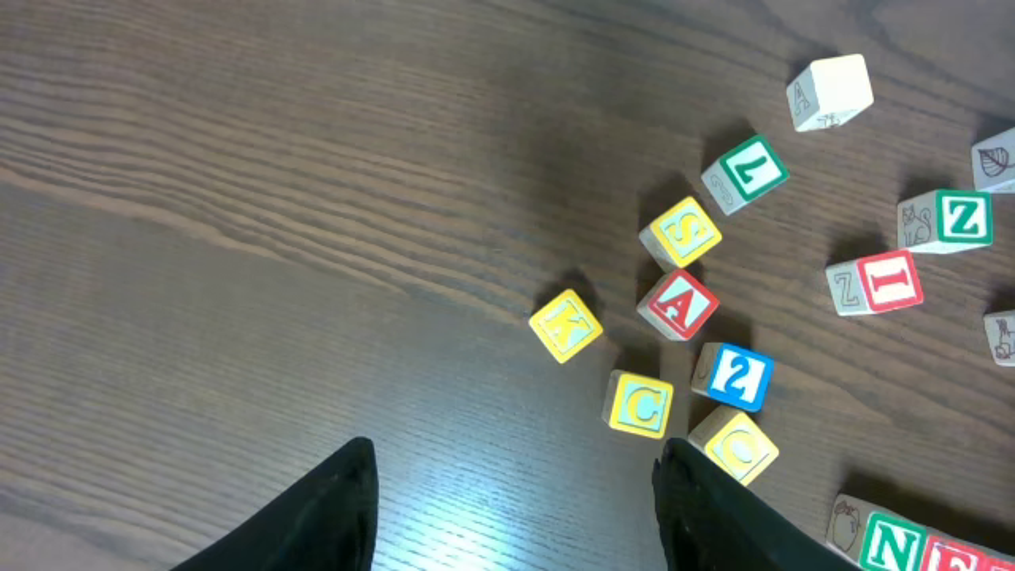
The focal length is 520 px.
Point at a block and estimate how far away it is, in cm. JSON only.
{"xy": [830, 94], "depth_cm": 28.7}
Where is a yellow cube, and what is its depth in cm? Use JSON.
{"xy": [727, 436], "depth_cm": 27.1}
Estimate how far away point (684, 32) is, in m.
0.325
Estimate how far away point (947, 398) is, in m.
0.298
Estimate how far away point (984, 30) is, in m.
0.319
